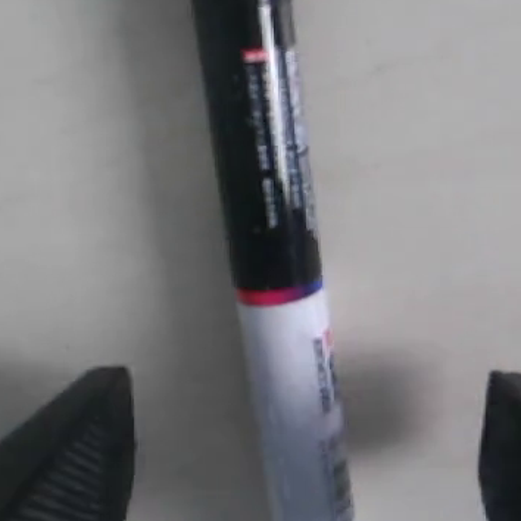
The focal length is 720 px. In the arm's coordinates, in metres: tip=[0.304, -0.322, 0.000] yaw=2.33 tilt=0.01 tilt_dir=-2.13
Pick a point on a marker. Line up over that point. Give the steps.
Marker: pixel (281, 278)
Going straight down, the gripper lands at: (317, 423)
Offset right in the image ≈ -0.006 m
Offset up in the image ≈ 0.026 m
Image right, in the arm's axes = (cos(yaw), sin(yaw)) = (cos(2.33), sin(2.33)) = (-0.688, 0.725)
Image up, in the arm's axes = (-sin(yaw), cos(yaw)) = (-0.725, -0.688)
Move = offset right · image right + offset up · image up = -0.006 · (-0.688, 0.725) + 0.026 · (-0.725, -0.688) = (-0.015, -0.022) m
New position = tip + move = (0.304, -0.322) + (-0.015, -0.022) = (0.289, -0.344) m
Distance to move = √((-0.015)² + (-0.022)²) = 0.027 m
Lined up before the move (within 0.02 m)? 0.027 ≥ 0.02, so no
